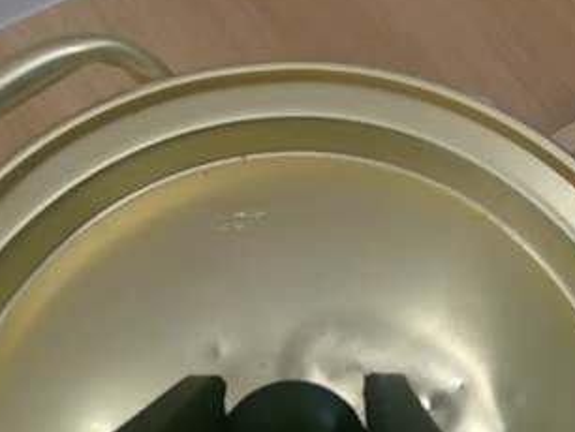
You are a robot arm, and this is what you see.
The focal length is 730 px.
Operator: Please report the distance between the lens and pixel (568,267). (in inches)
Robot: Roughly 6.0 inches.
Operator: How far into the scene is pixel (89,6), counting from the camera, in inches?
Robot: It's about 11.0 inches away.
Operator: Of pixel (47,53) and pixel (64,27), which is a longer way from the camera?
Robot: My answer is pixel (64,27).
